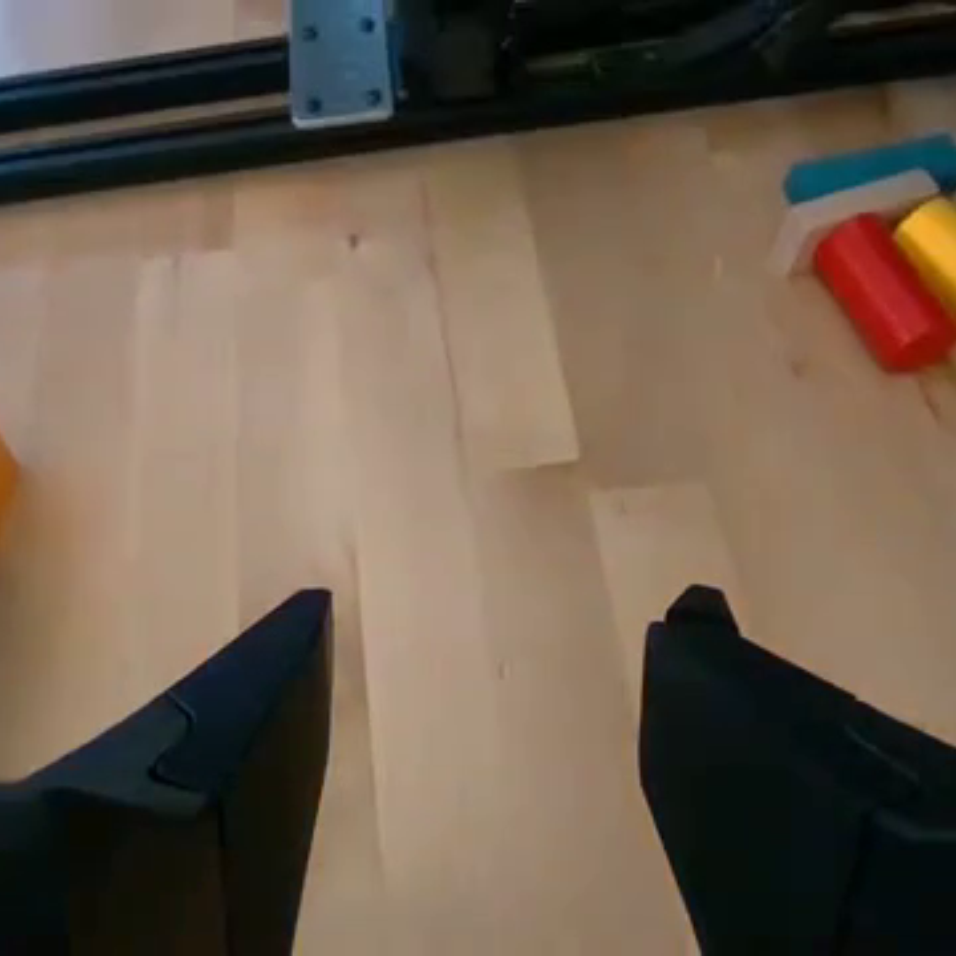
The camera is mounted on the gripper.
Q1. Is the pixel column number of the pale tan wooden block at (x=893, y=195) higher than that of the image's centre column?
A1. yes

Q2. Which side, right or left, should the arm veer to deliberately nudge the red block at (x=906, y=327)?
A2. right

